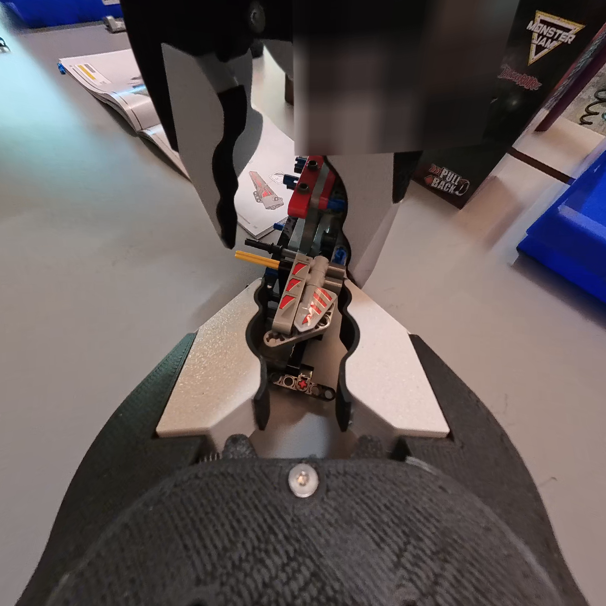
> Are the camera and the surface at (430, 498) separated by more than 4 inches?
No.
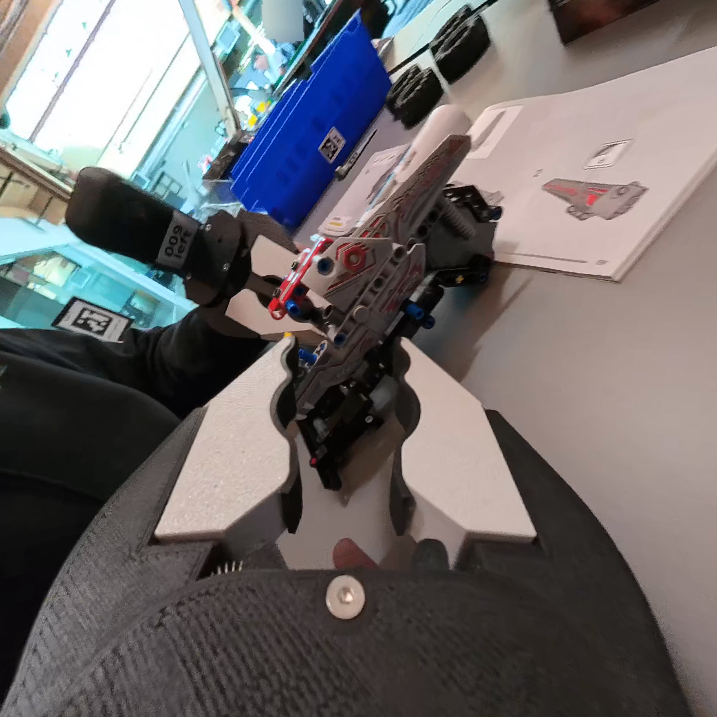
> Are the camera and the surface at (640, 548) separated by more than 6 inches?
No.
